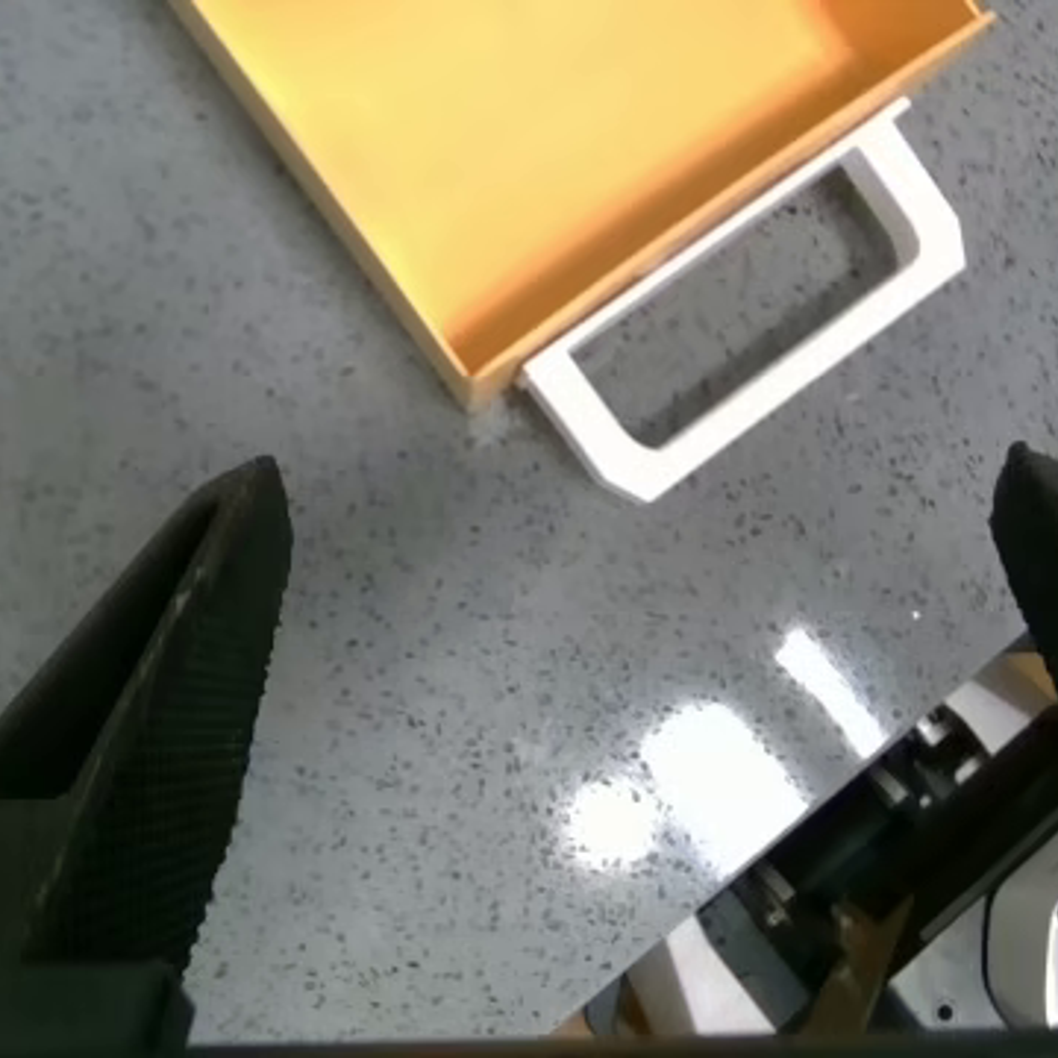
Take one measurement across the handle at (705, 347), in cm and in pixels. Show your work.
Physical span ~ 14.7 cm
Edges: (570, 444), (934, 184)
Span in pixels = sqrt((934 - 570)**2 + (444 - 184)**2) = 447 px
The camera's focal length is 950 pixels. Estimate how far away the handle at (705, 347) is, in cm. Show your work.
Depth = focal length * physical span / span in pixels = 950 * 14.7 / 447 = 31.2 cm
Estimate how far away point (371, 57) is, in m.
0.33
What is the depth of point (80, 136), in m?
0.31
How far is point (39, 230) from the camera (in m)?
0.31
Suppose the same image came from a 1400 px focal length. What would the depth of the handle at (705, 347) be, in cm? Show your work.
Depth = focal length * physical span / span in pixels = 1400 * 14.7 / 447 = 46.0 cm
